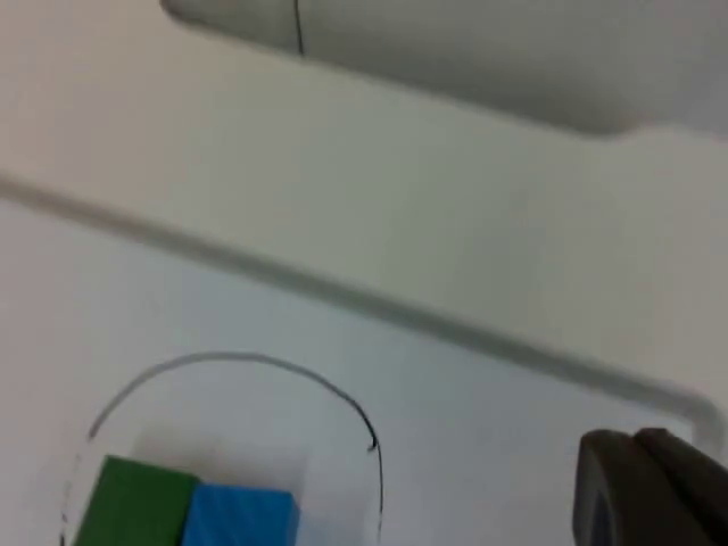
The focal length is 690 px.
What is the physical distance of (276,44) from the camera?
1.936 feet

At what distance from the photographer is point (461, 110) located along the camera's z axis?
1.689ft

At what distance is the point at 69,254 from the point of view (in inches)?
18.08

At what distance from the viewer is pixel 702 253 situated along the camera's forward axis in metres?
0.462

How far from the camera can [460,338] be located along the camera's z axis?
0.431 metres

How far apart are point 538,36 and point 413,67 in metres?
0.106

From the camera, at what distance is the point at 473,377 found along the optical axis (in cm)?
42.0

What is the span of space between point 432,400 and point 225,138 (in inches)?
9.57

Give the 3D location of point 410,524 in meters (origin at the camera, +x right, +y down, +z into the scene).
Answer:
(0.026, 0.128, 0.385)

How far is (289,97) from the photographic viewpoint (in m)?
0.520

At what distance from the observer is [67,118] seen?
511mm

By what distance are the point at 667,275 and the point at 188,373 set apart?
0.312 meters

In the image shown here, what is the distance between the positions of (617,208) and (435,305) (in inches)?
5.78

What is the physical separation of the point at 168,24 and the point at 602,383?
422 mm

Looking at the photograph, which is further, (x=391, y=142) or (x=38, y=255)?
(x=391, y=142)

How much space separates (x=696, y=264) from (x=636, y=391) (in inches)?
4.10

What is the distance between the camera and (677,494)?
0.314ft

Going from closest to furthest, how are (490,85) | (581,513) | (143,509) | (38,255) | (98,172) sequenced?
(581,513) < (143,509) < (38,255) < (98,172) < (490,85)

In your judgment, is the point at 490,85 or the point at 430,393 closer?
the point at 430,393

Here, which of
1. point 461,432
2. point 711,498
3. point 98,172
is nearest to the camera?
point 711,498

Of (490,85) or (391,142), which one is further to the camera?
(490,85)

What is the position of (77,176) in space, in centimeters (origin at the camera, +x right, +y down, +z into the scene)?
(-19.9, -8.1, 48.9)

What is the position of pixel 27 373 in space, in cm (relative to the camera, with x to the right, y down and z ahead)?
(-20.3, 4.9, 42.4)
